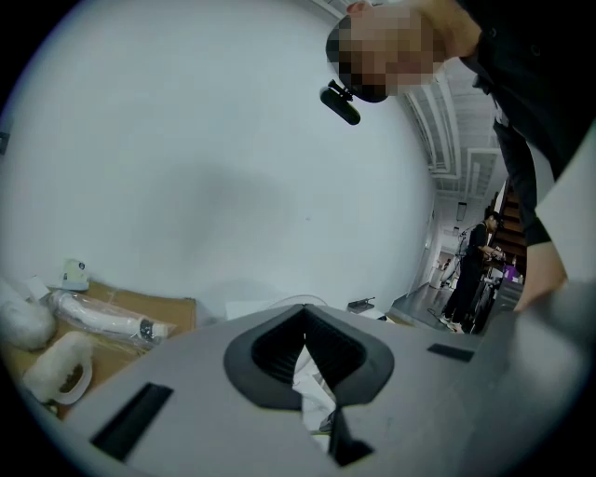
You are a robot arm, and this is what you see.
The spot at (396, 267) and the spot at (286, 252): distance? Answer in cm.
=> 138.7 centimeters
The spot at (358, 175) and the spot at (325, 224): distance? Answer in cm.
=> 35.9 centimeters
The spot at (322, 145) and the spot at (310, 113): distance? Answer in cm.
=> 15.8 centimeters
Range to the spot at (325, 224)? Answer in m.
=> 0.671 meters
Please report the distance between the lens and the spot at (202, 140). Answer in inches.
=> 13.1 inches
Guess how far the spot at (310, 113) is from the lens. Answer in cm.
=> 49.8 centimeters
